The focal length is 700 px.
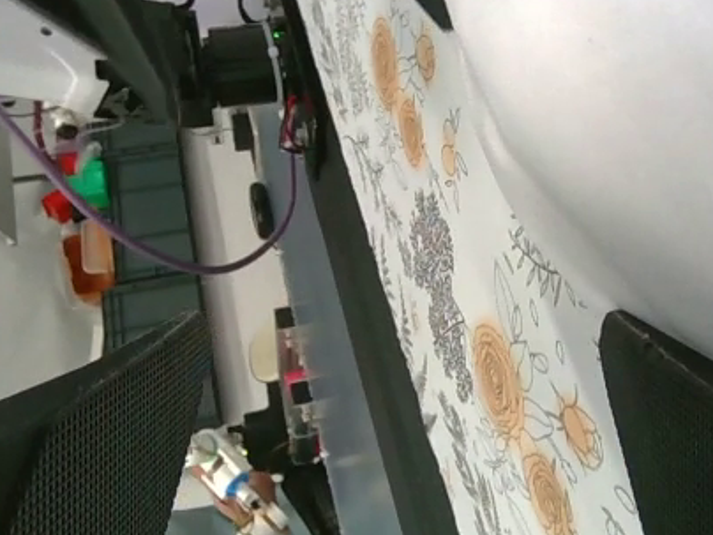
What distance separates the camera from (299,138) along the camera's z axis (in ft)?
1.746

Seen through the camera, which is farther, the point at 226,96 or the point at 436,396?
the point at 226,96

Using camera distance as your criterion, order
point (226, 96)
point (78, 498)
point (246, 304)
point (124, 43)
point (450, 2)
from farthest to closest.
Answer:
point (246, 304)
point (226, 96)
point (124, 43)
point (450, 2)
point (78, 498)

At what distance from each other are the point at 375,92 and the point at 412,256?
8.1 centimetres

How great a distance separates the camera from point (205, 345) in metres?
0.146

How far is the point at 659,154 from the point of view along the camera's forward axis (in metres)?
0.092

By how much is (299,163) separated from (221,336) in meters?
1.963

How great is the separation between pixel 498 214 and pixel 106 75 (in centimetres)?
35.1

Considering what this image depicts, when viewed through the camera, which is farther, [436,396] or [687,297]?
[436,396]

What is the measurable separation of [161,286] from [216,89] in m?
2.335

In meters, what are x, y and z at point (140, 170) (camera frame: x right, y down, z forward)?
(-0.858, -0.390, 2.822)

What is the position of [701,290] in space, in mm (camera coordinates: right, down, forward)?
(50, 3, 97)

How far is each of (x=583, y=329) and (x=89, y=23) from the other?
0.473 ft

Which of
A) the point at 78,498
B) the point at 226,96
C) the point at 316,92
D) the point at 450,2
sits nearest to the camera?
the point at 78,498

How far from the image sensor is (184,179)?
2.783m

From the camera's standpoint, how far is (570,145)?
0.110 metres

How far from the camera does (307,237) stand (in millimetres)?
648

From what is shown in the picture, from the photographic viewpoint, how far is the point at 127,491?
0.358ft

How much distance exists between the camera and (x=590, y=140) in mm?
104

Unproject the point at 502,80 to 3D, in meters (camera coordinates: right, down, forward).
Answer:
(0.026, -0.034, 0.122)

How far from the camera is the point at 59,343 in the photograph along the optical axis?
286.2 centimetres

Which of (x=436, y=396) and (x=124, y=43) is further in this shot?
(x=436, y=396)

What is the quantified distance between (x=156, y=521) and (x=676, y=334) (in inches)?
3.70
